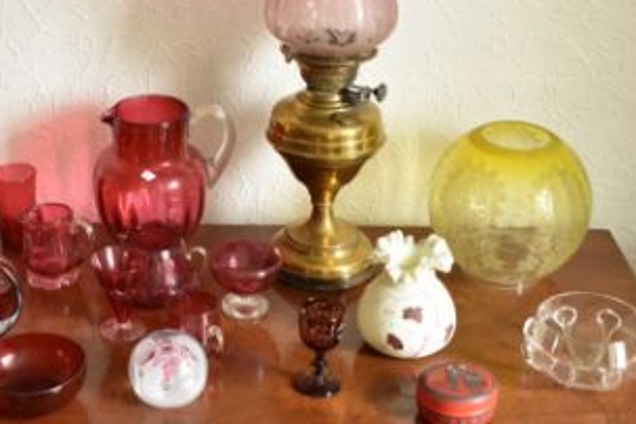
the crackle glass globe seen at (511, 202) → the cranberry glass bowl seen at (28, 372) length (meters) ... 0.59
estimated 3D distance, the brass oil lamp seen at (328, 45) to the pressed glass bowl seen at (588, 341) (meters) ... 0.45
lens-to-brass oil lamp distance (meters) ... 1.93
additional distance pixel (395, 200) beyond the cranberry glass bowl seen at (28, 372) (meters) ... 0.33
